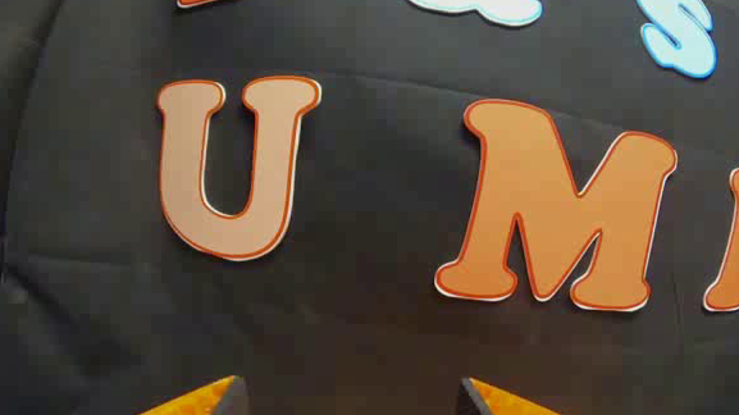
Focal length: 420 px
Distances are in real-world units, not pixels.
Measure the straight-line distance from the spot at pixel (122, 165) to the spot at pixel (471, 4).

approximately 64.2 cm

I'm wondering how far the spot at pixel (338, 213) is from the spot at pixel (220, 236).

approximately 18.7 cm

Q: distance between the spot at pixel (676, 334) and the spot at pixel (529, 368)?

approximately 28.4 cm

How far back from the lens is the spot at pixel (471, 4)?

approximately 56.6 cm

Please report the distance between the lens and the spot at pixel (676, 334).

approximately 53.3 cm

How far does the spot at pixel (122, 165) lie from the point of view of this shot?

approximately 58.8 cm

